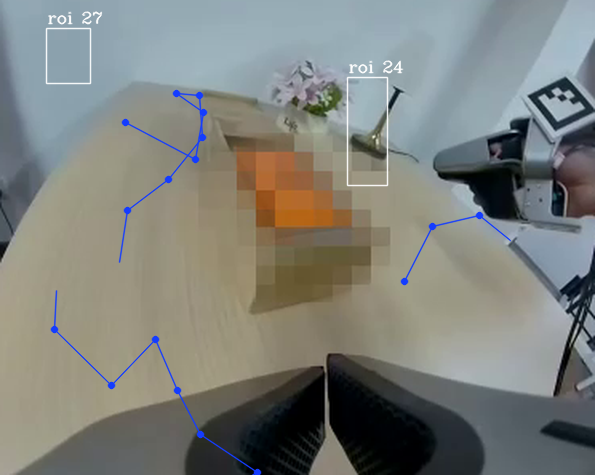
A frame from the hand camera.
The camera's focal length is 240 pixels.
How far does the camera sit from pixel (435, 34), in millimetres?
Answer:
723 mm
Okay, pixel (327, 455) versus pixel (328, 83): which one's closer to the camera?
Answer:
Pixel (327, 455)
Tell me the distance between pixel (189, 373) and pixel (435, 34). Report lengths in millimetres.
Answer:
1268 mm
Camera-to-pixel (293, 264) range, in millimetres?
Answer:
179 mm
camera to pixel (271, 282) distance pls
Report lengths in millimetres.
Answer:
182 mm
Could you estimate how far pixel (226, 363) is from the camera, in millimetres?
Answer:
166 mm
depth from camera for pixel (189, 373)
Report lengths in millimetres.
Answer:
152 mm
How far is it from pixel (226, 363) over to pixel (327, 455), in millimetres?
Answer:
99 mm
